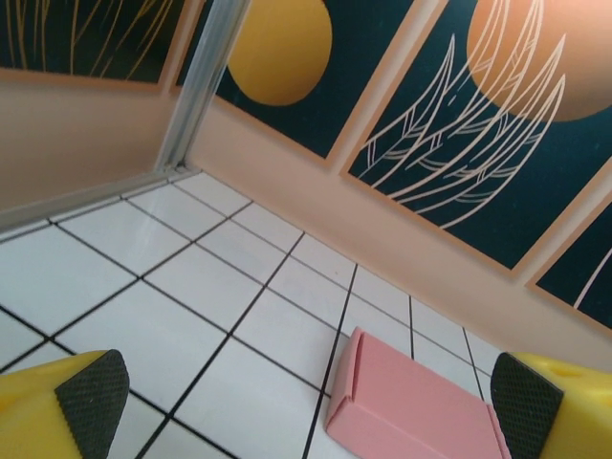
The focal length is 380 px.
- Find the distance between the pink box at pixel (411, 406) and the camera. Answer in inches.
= 12.5
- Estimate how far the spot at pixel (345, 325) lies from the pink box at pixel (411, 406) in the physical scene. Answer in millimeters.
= 146
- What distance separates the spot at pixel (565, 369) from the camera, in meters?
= 0.078
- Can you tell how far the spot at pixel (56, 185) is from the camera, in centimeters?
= 43.0
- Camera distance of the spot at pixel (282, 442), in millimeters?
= 281
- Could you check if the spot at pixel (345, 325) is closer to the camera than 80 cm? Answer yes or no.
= yes
